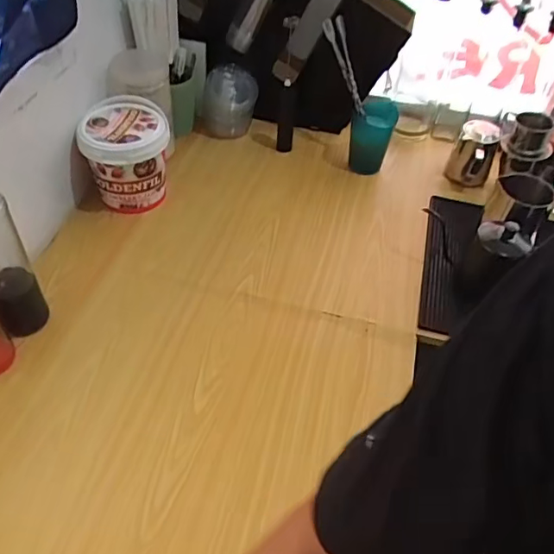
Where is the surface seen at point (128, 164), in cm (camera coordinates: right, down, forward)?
(-21.3, -16.1, 75.5)

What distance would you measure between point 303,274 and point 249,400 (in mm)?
244

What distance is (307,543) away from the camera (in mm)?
355

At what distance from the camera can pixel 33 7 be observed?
64.2cm

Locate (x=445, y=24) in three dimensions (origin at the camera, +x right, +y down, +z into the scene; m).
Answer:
(0.292, -0.437, 0.915)

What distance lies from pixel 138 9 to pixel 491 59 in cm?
63.3

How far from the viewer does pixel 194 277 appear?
0.789 metres

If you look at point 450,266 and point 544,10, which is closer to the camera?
point 450,266

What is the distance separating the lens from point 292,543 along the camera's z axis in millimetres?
355

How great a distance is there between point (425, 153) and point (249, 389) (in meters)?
0.609

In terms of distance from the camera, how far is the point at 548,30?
90.4 centimetres

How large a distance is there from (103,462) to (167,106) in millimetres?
556

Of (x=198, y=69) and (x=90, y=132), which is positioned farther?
(x=198, y=69)

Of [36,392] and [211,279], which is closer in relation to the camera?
[36,392]

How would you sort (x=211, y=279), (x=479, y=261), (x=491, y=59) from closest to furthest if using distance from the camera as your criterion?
(x=479, y=261), (x=211, y=279), (x=491, y=59)

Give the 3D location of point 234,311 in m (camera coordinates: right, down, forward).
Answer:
(-0.059, 0.049, 0.735)

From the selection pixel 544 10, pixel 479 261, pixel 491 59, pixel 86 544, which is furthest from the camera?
pixel 491 59

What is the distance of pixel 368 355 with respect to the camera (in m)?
0.687

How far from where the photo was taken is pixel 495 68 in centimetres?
99.7

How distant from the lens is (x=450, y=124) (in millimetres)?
1029

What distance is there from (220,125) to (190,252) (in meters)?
0.276

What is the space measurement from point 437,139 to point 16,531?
3.017ft

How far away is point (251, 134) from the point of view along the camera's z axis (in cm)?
95.7
